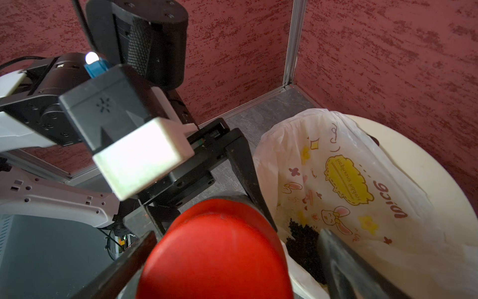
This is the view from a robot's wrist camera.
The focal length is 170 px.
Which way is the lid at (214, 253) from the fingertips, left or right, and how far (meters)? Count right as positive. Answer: -0.009
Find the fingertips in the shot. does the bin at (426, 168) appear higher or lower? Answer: Higher
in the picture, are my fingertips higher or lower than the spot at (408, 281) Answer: Higher
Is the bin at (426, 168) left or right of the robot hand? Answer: right
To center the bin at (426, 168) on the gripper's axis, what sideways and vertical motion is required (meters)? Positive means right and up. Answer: (0.270, -0.046)
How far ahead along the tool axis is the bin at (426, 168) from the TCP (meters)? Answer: 0.140
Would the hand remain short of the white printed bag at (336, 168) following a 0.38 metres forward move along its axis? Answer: Nope
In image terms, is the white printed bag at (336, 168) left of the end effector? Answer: Nope
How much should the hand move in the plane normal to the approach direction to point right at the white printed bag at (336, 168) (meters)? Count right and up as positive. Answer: (0.195, -0.095)
